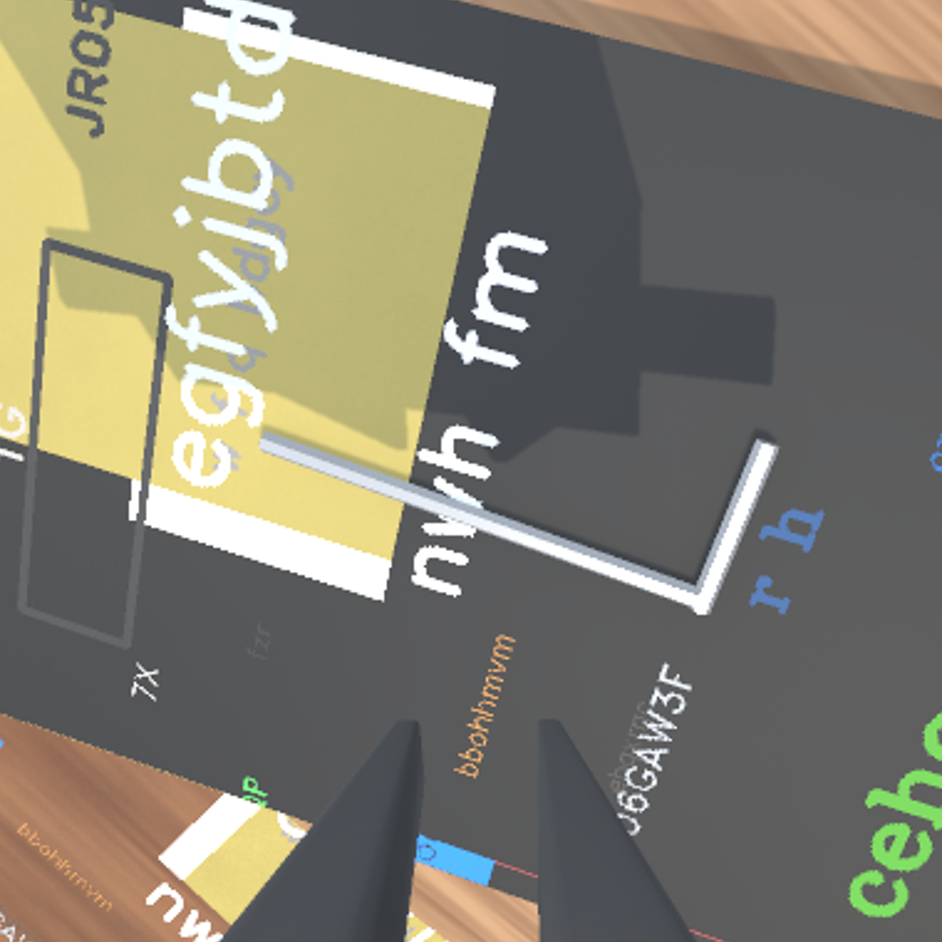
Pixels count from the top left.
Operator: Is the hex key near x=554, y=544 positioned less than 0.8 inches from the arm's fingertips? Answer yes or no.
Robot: no
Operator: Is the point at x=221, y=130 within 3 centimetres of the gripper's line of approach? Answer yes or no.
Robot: no
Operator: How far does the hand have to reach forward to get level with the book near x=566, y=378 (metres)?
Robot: 0.057 metres.
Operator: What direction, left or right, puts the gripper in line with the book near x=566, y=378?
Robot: Hmm, right.
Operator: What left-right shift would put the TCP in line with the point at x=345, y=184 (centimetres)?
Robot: 2.3 centimetres left, more or less.
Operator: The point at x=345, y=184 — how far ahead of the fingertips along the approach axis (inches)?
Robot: The point at x=345, y=184 is 2.7 inches ahead.
